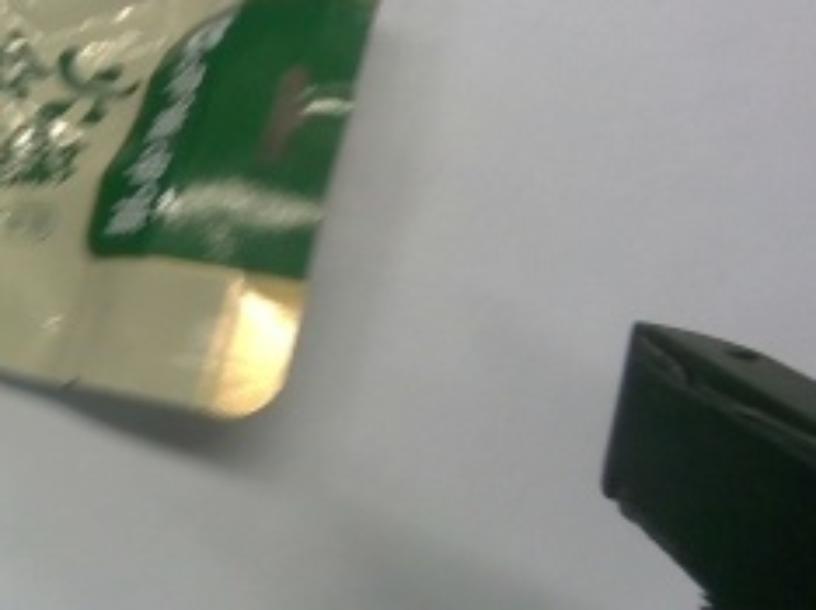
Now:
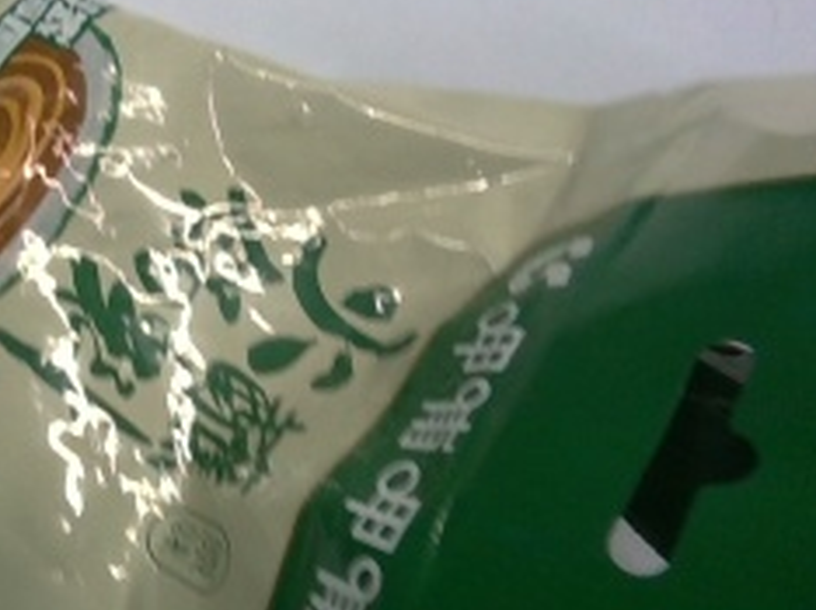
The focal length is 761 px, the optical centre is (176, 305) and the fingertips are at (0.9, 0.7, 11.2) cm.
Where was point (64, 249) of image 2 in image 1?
out of view
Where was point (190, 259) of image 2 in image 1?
out of view
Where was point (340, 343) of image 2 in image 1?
[94, 96]
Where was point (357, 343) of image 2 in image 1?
[105, 94]
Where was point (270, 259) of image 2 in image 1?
[44, 62]
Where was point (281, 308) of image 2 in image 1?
[54, 86]
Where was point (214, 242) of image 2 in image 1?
[5, 59]
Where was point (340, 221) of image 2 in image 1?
[83, 35]
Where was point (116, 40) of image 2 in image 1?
out of view
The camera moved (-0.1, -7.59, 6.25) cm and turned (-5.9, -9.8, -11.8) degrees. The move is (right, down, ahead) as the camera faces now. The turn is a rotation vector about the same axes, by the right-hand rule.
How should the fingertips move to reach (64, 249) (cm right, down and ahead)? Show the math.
Match in image 1: out of view, so can't triangulate
Depth ≈ 12.4 cm
Right of the camera = (x - centre x) × depth / focal length = (64 - 176) × 12.4 / 761 = -1.8 cm
Down from the camera = (y - centre y) × depth / focal length = (249 - 305) × 12.4 / 761 = -0.9 cm
Offset = (right, down, depth) - fingertips = (-1.8, -0.9, 12.4) - (0.9, 0.7, 11.2) = (-2.7, -1.6, 1.2) cm
Would the fingertips close on that exact spot? no
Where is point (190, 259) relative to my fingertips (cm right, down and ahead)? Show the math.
Match in image 1: out of view, so can't triangulate
Depth ≈ 12.3 cm
Right of the camera = (x - centre x) × depth / focal length = (190 - 176) × 12.3 / 761 = 0.2 cm
Down from the camera = (y - centre y) × depth / focal length = (259 - 305) × 12.3 / 761 = -0.7 cm
Offset = (right, down, depth) - fingertips = (0.2, -0.7, 12.3) - (0.9, 0.7, 11.2) = (-0.7, -1.4, 1.1) cm
Would the fingertips close on that exact spot? maybe
